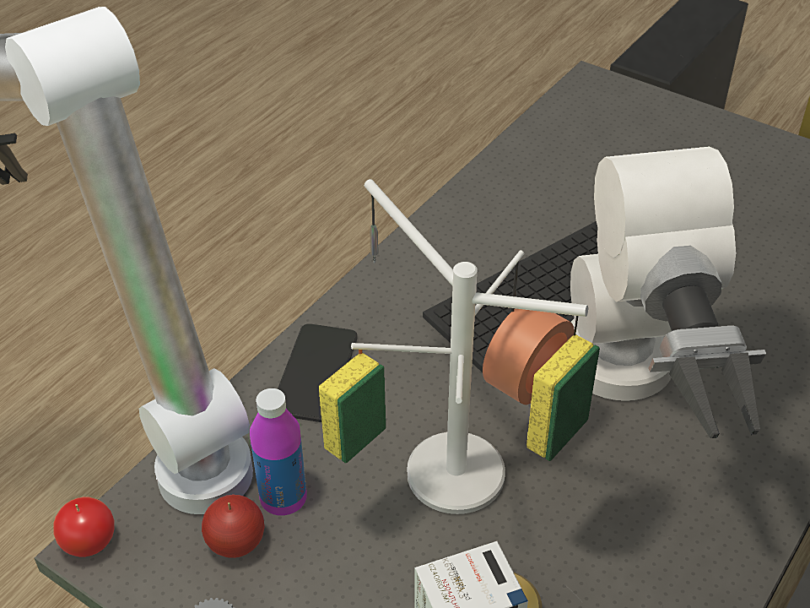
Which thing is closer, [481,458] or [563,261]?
[481,458]

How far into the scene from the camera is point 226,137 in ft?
9.606

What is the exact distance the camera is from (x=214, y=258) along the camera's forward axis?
257.8cm

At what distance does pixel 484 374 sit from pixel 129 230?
409 millimetres

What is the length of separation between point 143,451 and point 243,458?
0.971 m

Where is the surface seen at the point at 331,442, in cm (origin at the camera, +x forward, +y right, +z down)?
(112.6, -7.5, 14.0)

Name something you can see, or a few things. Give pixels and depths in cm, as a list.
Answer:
- sponge (562,397): 103.5 cm
- phone (314,366): 140.1 cm

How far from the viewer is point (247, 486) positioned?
49.87 inches

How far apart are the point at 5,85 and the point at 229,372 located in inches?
52.56

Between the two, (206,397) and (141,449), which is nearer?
(206,397)

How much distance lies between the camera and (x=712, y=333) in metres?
1.112

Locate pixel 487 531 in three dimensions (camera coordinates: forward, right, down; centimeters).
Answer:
(123.1, 9.1, 25.1)

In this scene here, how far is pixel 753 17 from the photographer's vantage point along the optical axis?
337.0cm

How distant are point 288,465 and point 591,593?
0.347 metres

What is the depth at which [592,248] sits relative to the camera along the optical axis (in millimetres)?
1551

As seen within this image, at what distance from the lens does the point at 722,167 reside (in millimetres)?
1155

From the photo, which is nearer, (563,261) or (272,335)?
(563,261)

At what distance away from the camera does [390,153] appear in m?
2.874
